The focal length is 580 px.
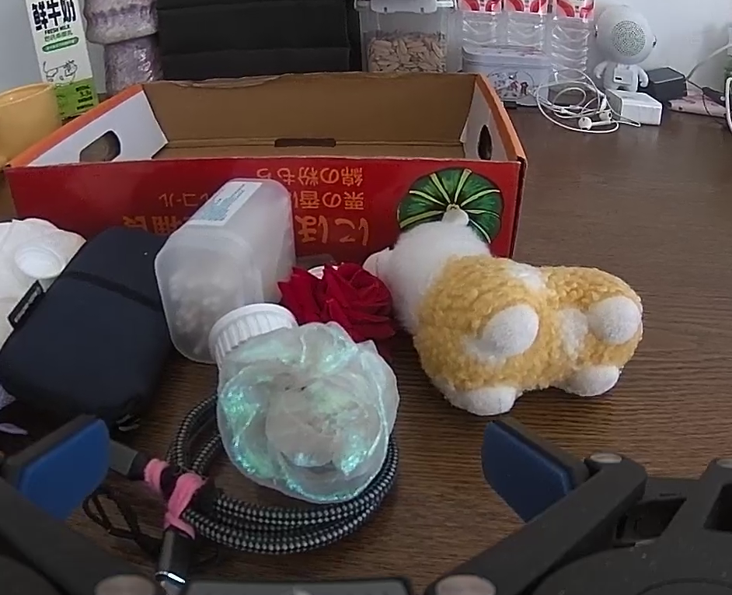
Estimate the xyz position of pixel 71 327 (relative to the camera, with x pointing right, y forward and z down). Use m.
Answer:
(-0.131, 0.234, 0.014)

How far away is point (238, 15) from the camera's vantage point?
65.7 cm

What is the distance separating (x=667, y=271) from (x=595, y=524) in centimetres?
32.2

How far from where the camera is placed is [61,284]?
0.837ft

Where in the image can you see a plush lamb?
(514, 330)

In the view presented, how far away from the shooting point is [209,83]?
50.6cm

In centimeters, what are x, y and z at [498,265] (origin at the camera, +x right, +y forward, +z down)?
(5.5, 23.5, -1.3)

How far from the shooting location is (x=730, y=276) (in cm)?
33.8

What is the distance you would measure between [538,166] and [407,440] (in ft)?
1.101

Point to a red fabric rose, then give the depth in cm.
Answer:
(343, 299), 25.7 cm

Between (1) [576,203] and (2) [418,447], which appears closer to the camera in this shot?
(2) [418,447]

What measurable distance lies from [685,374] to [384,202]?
188mm

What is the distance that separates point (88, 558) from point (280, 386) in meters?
0.123

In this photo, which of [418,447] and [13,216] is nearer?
[418,447]

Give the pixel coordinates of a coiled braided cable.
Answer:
[281,509]

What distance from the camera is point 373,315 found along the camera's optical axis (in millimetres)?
262

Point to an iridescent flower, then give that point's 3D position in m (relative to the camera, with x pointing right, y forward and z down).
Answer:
[305,408], at (-0.019, 0.179, 0.035)

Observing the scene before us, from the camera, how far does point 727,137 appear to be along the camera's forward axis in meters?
0.597

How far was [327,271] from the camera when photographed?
0.263 meters

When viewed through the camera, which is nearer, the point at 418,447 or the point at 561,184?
the point at 418,447

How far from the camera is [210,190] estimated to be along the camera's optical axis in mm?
320
